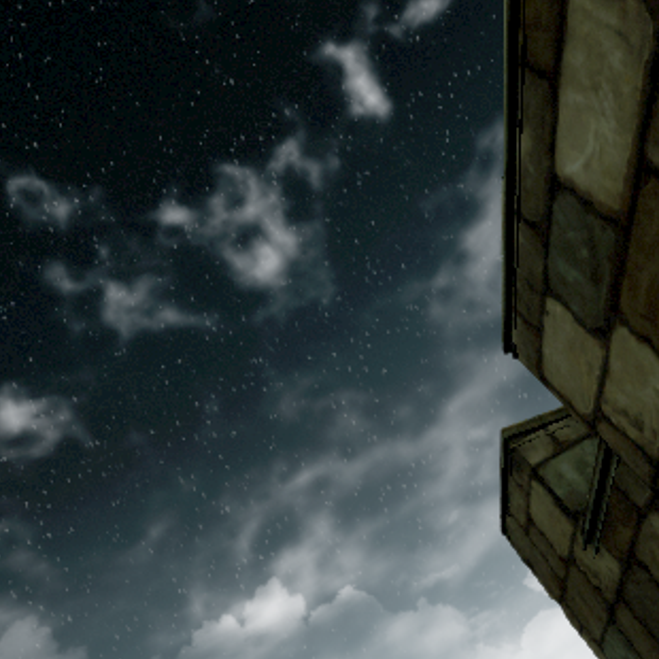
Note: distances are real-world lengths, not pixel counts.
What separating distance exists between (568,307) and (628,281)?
18.9 inches

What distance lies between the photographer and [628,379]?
2667 mm

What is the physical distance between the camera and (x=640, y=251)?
2.25 m

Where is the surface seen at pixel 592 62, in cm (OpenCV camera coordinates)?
(85, -85, 209)

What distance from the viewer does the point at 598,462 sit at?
3.22 meters

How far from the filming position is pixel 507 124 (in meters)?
2.69

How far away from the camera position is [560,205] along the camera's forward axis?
259 centimetres

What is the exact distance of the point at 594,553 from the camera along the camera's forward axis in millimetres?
3735

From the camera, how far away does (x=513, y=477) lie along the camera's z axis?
442 cm

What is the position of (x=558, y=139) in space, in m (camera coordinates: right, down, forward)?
(0.86, -0.70, 2.43)

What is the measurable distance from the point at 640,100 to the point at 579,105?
0.29 metres

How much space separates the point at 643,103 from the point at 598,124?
23 cm

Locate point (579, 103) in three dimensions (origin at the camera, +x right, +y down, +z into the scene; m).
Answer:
(0.86, -0.77, 2.23)

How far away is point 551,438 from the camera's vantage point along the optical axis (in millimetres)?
4214

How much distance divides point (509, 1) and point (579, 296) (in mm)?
1168

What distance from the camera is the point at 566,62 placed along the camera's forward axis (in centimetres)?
221
